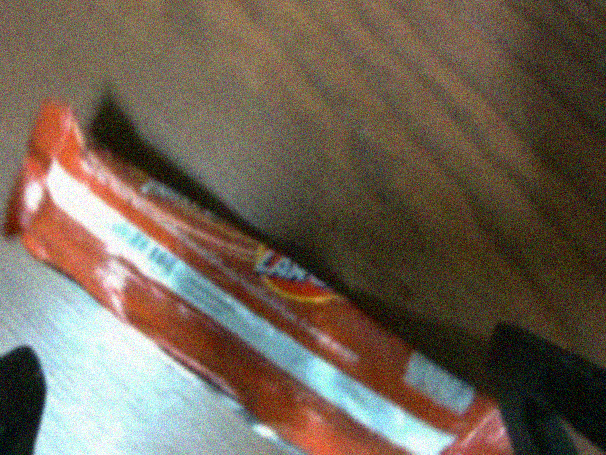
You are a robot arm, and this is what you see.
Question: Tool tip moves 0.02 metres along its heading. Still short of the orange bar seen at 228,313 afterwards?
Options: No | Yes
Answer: Yes

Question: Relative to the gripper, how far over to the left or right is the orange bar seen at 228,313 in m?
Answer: Left 0.007 metres.

